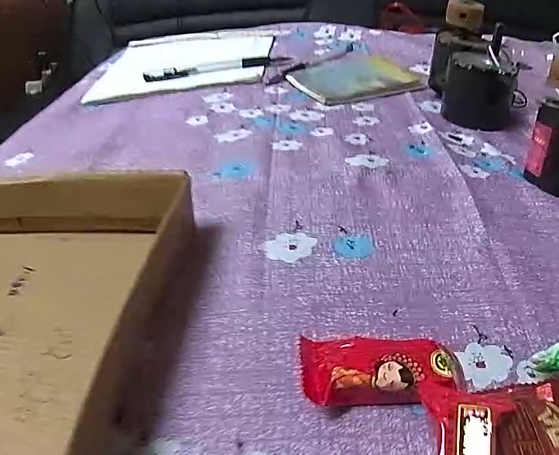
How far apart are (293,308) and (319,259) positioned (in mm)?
35

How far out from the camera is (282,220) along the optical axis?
26.4 cm

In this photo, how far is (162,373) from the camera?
0.190m

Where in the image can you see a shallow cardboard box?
(167, 200)

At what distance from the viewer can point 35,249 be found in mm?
268

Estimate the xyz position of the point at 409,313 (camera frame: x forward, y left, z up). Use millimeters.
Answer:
(205, -58, -38)

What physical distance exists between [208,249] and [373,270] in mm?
87

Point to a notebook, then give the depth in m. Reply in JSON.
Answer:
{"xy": [353, 80], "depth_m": 0.431}

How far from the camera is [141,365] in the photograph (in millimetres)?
194

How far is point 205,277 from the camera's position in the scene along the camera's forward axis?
235mm

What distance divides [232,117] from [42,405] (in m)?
0.274

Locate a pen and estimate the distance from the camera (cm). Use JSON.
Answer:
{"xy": [192, 70], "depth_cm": 48.7}

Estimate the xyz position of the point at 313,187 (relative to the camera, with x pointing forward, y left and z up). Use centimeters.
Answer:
(28.7, -1.9, 2.4)

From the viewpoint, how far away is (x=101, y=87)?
48.4 cm

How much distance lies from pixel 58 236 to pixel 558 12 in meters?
1.488

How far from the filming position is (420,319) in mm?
201

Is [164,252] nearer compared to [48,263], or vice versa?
[164,252]

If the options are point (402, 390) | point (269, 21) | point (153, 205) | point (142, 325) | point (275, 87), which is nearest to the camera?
point (402, 390)

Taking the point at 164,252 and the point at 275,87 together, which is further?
the point at 275,87

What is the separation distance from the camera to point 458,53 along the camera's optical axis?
36.1cm
